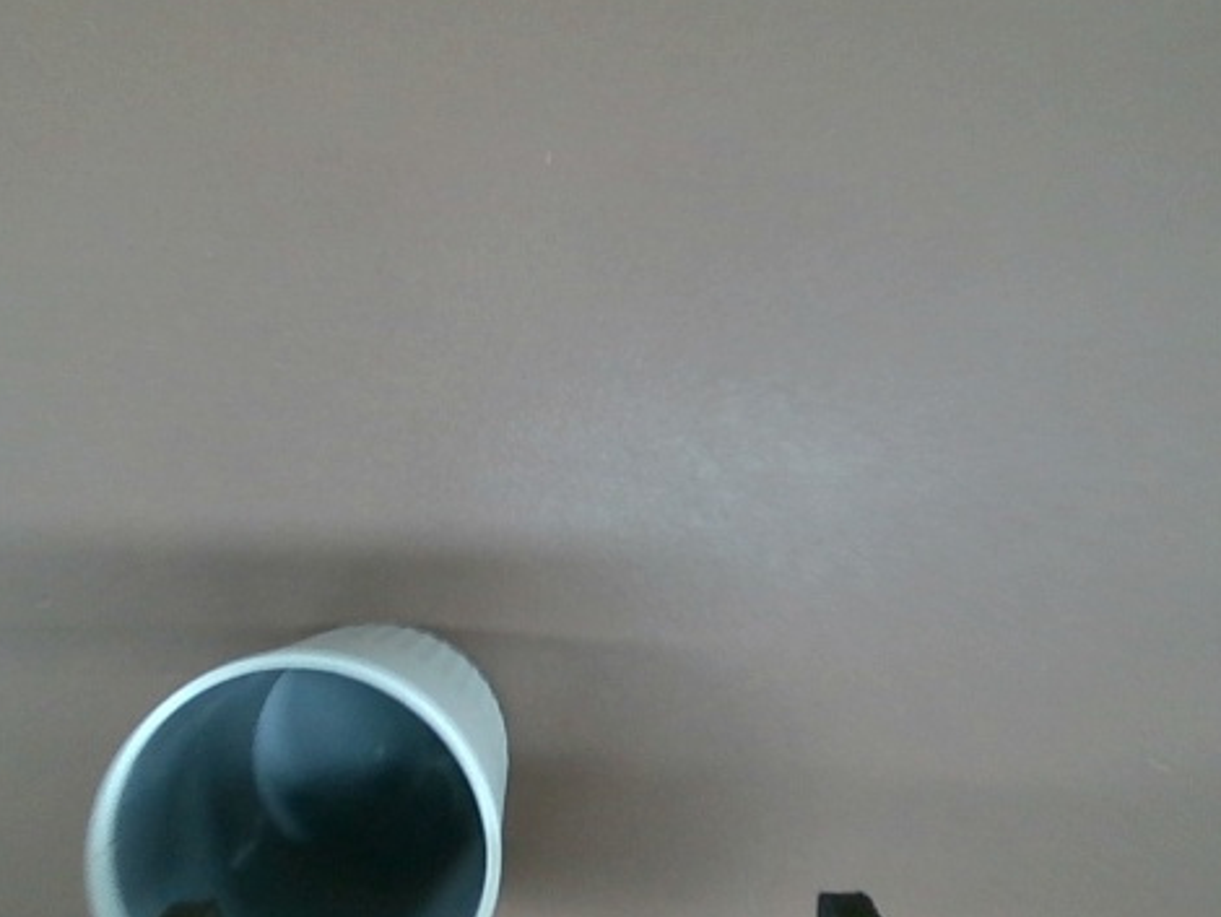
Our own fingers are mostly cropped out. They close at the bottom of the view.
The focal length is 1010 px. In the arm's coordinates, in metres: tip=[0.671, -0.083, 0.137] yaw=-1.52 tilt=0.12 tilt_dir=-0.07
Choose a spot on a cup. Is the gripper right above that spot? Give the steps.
Cup: pixel (313, 791)
Where the gripper would land: (541, 753)
Gap right in the image ≈ -0.067 m
Gap up in the image ≈ -0.010 m
Image right, in the arm's axes = (cos(yaw), sin(yaw)) = (cos(-1.52), sin(-1.52)) = (0.051, -0.999)
Image up, in the arm's axes = (-sin(yaw), cos(yaw)) = (0.999, 0.051)
Move = gap right · image right + gap up · image up = -0.067 · (0.051, -0.999) + (-0.010) · (0.999, 0.051) = (-0.013, 0.066) m
Target = tip + move = (0.671, -0.083) + (-0.013, 0.066) = (0.658, -0.017) m
Length of the move = √((-0.013)² + 0.066²) = 0.067 m
Lined up (within 0.02 m)? 0.067 ≥ 0.02, so no
